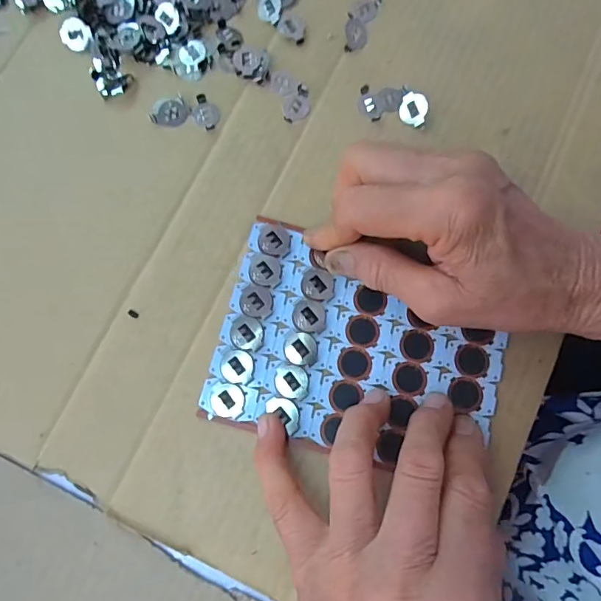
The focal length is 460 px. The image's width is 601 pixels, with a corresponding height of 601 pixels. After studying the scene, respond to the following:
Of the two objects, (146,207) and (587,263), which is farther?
(146,207)

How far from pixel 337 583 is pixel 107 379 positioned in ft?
0.497

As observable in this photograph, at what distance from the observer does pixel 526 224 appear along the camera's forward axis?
0.201 m

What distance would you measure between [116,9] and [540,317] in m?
0.300

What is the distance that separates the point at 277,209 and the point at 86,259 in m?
0.112

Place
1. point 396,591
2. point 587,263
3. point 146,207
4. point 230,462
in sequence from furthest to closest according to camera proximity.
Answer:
point 146,207 → point 230,462 → point 587,263 → point 396,591

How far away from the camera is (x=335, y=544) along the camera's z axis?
19.0 centimetres

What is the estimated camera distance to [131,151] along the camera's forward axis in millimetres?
275

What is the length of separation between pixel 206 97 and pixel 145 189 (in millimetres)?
68

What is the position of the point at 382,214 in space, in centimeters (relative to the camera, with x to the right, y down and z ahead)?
(3.7, -3.8, 20.7)

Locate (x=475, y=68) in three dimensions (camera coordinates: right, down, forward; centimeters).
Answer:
(10.8, -14.3, 28.8)

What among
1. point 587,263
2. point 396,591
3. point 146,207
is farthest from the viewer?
point 146,207

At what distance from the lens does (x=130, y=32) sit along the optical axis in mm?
281

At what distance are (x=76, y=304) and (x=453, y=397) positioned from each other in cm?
21.2

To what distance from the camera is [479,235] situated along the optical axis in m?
0.193

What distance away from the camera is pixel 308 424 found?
24.0cm

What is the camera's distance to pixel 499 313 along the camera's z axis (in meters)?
0.209

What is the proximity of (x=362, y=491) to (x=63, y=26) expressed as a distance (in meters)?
0.315

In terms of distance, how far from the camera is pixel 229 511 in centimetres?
23.3

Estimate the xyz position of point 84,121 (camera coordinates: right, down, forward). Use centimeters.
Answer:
(-13.2, -10.9, 27.8)

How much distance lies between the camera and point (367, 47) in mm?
288

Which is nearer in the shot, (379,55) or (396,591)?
(396,591)

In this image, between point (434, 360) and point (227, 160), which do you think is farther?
point (227, 160)
